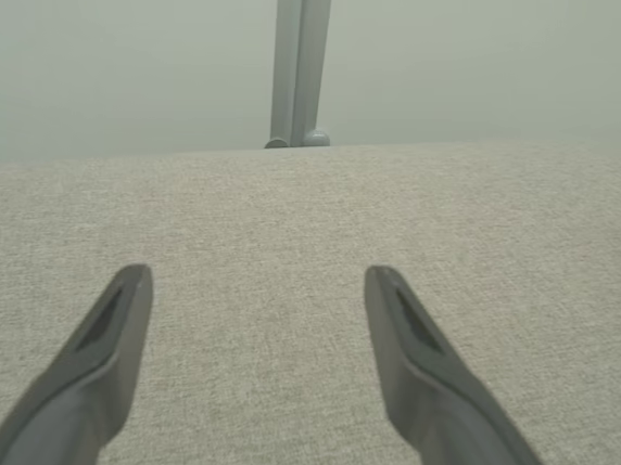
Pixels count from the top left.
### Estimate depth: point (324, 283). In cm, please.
It's about 24.9 centimeters away.

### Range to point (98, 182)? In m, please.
Maybe 0.309 meters.

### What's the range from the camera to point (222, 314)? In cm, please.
Maybe 22.3 centimeters.

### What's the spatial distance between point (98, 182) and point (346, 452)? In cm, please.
About 21.8 centimeters, straight-line.

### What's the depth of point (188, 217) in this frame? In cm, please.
Point (188, 217) sits about 28.5 centimeters away.

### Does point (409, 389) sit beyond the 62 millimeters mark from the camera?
yes

